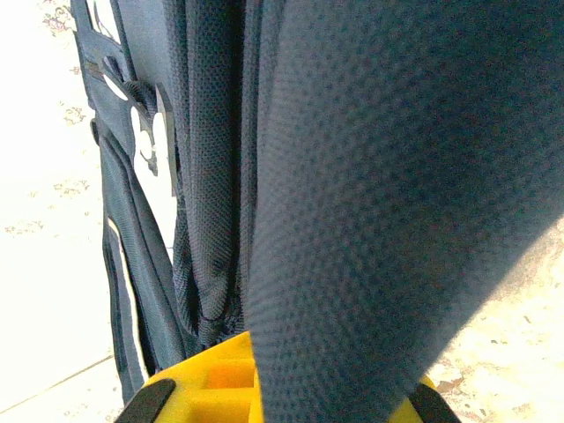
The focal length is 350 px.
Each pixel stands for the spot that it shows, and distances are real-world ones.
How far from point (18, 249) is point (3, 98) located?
9.52 inches

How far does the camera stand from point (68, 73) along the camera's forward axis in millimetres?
400

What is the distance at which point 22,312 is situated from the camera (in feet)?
1.93

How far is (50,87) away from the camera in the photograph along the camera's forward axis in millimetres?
396

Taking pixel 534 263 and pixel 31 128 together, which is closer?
pixel 534 263

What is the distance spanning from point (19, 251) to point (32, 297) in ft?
0.38

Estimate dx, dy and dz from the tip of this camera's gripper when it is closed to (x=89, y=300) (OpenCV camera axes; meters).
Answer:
(-0.387, 0.143, 0.585)

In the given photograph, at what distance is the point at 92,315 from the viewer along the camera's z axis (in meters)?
0.71

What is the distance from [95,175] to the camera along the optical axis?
511mm

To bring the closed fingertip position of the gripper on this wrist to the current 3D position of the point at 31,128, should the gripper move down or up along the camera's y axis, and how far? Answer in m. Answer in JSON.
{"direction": "up", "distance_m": 0.136}

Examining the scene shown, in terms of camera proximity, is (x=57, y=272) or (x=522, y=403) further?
(x=57, y=272)

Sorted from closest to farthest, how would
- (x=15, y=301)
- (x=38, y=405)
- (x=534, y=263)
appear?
(x=534, y=263)
(x=15, y=301)
(x=38, y=405)

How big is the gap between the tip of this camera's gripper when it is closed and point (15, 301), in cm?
65.7

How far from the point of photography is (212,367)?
70 millimetres

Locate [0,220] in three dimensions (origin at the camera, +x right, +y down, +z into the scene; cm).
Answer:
(-38.5, 1.3, 46.2)

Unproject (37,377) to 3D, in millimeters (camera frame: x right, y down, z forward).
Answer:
(-526, 355, 727)

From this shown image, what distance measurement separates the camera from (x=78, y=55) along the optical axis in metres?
0.39

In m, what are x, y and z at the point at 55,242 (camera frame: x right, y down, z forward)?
(-0.363, 0.050, 0.541)

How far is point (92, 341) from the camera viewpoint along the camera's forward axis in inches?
30.29

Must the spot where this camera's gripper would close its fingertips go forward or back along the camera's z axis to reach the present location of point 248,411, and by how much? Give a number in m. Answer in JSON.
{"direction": "back", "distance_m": 0.035}

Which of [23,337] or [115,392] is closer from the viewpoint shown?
[23,337]

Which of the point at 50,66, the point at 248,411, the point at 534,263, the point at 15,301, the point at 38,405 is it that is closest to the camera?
the point at 248,411

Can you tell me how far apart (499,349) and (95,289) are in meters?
0.70

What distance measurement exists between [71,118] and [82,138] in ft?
0.11

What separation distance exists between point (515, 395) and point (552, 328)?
3.8 centimetres

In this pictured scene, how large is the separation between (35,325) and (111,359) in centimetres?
28.4

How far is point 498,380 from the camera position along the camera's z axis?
14.8 centimetres
